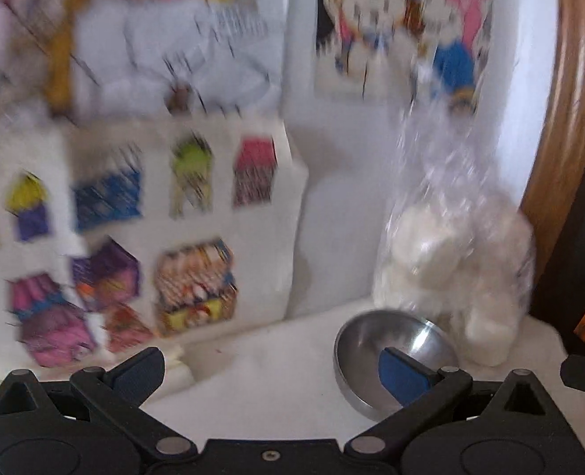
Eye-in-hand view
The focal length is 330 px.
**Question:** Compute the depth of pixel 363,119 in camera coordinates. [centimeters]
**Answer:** approx. 30.3 centimeters

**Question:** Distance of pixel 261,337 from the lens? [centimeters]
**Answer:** approx. 31.9 centimeters

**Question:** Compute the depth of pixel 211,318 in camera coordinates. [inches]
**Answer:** approx. 12.6 inches

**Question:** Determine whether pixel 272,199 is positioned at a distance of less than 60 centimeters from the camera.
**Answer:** yes

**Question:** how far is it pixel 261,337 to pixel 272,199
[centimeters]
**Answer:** approx. 13.6 centimeters

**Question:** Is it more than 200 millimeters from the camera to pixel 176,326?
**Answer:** yes

